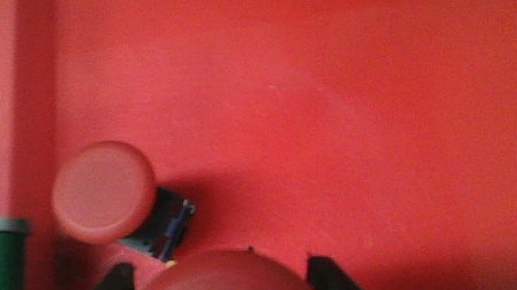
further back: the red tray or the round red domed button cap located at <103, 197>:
The red tray
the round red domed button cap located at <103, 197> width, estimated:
4 centimetres
